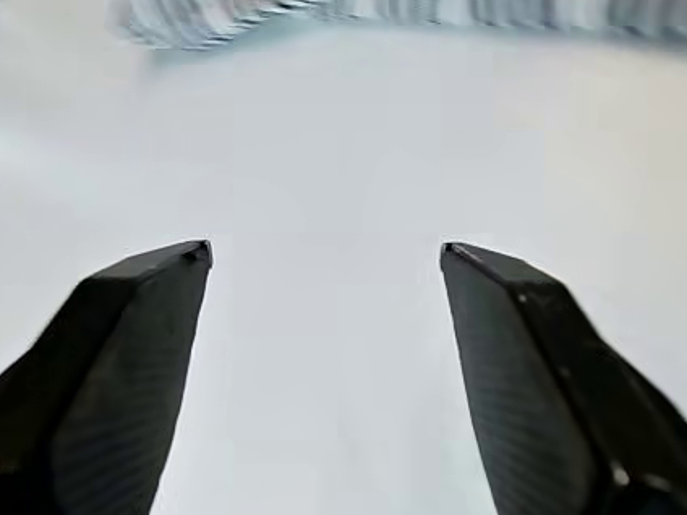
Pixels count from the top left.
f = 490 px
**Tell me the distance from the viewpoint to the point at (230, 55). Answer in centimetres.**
Close to 27.4 centimetres.

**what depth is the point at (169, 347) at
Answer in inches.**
I'd estimate 3.2 inches.

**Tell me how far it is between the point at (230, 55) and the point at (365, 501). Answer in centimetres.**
Around 23.5 centimetres, point to point.

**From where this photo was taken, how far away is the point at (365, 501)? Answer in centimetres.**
The depth is 15.8 centimetres.

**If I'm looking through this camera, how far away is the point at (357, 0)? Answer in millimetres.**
That's 224 millimetres.

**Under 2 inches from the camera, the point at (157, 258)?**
no

